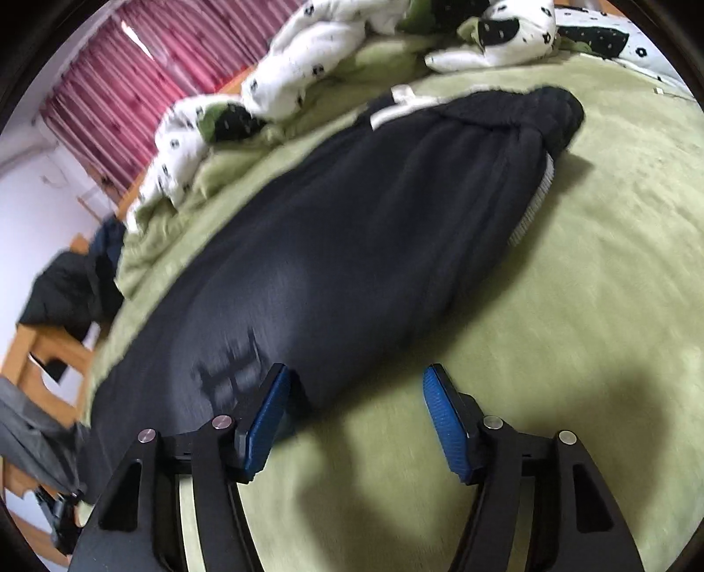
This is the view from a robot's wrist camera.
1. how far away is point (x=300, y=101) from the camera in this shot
44 centimeters
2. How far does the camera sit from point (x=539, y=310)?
9 centimeters
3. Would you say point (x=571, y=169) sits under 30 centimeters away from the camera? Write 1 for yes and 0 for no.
1
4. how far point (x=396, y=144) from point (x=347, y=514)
21 centimeters
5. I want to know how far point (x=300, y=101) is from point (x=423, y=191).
48 centimeters
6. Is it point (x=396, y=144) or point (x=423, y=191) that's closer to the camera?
point (x=423, y=191)
